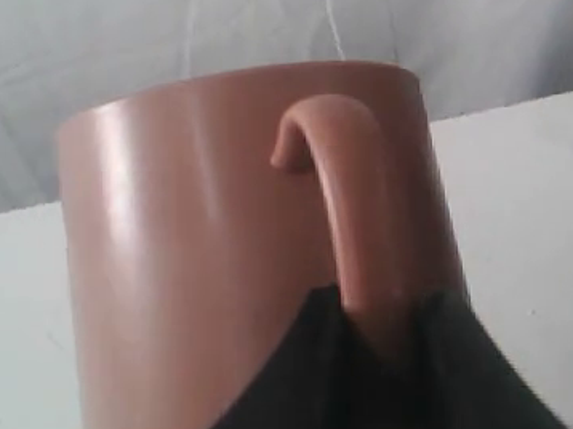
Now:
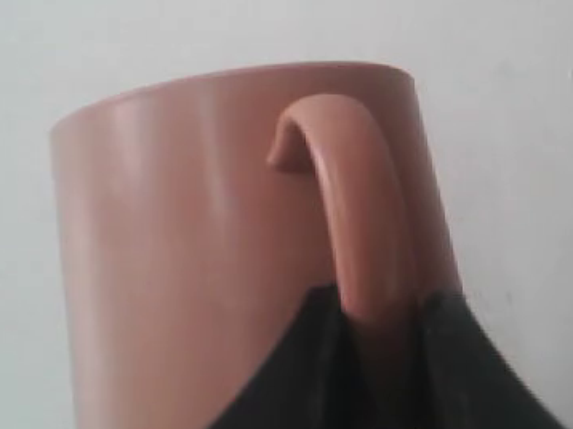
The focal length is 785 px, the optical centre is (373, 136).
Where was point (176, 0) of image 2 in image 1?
hidden
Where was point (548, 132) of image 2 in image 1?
[523, 368]
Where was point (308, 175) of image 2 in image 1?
moved
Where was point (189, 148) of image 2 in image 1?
moved
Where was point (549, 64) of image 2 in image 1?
[511, 311]
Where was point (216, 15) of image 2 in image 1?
hidden
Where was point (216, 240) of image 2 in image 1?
moved
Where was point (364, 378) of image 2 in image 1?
on the gripper
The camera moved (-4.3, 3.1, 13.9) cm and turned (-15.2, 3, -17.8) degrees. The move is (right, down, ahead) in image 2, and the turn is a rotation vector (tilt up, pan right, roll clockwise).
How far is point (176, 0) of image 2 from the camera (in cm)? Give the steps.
Same point in image 1: hidden, so can't triangulate
Depth by eye ≈ 39.4 cm
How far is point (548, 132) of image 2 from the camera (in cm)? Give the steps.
Same point in image 1: (523, 368)
Lens distortion: small
Without the rotation = (523, 368) rotated by (15.2, -3, 17.8) degrees = (433, 182)
Shift in x = 433 - 548 = -115 px
Pixels from centre = 433 - 373 = 60 px
Depth = (focal length · move right - pixels from centre · move ahead) / shift = (785 · (-4.3) - 60 · 13.9) / (-115) = (-3375.5 - 834) / (-115) = -4209.5 / (-115) = 36.6 cm
